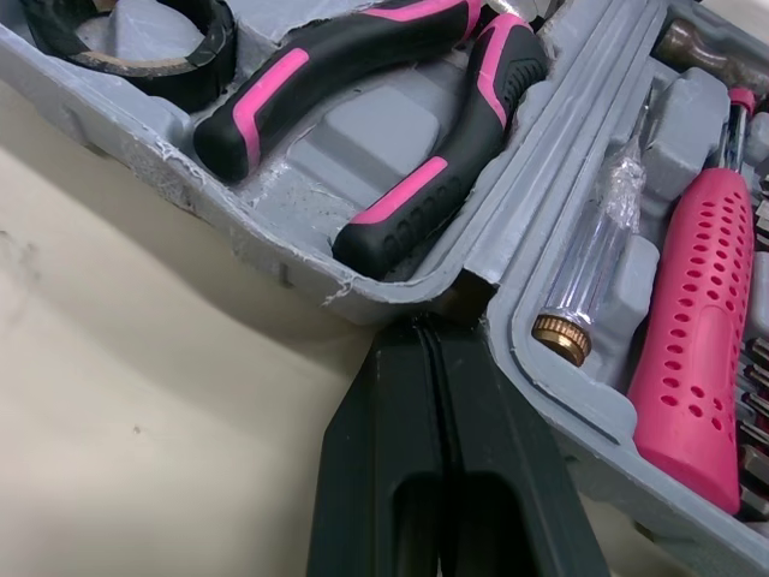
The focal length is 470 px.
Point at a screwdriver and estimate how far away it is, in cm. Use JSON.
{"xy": [685, 379], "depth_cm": 9.1}
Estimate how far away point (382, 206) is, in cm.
8.8
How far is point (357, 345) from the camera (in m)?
0.094
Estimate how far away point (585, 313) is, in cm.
9.4
